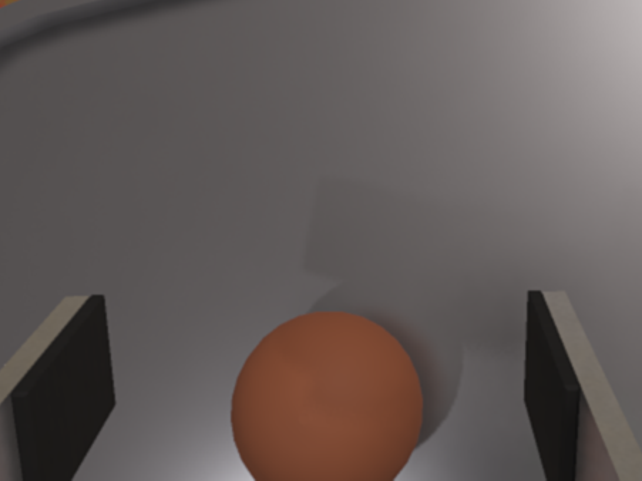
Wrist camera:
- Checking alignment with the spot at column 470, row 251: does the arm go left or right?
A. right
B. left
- A.
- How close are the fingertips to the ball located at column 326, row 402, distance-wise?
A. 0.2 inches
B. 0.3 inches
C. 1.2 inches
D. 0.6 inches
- C.
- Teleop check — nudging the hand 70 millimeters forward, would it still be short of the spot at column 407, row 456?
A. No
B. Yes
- A.
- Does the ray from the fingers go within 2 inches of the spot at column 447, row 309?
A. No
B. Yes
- B.
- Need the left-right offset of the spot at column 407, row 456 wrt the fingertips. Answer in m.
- Right 0.016 meters.
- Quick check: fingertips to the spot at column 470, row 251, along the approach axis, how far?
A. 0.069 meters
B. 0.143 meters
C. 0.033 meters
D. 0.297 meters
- A.
